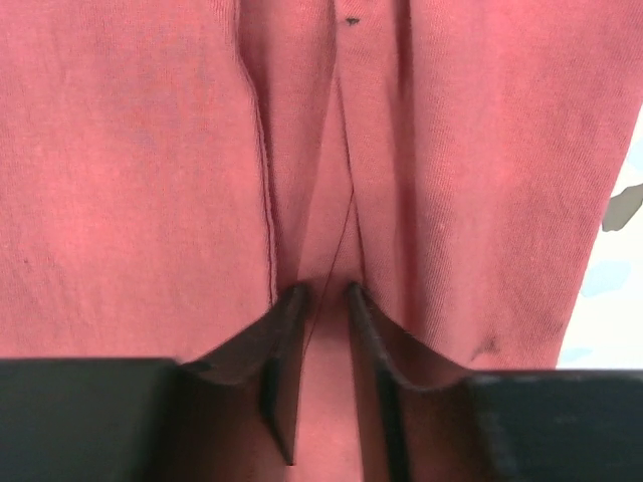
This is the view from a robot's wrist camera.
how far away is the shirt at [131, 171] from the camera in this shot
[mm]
roughly 139 millimeters
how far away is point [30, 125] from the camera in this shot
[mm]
roughly 134 millimeters
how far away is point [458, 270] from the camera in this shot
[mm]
roughly 140 millimeters
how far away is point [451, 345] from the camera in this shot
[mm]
roughly 152 millimeters
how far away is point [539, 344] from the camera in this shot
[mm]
roughly 155 millimeters
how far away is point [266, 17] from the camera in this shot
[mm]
roughly 118 millimeters
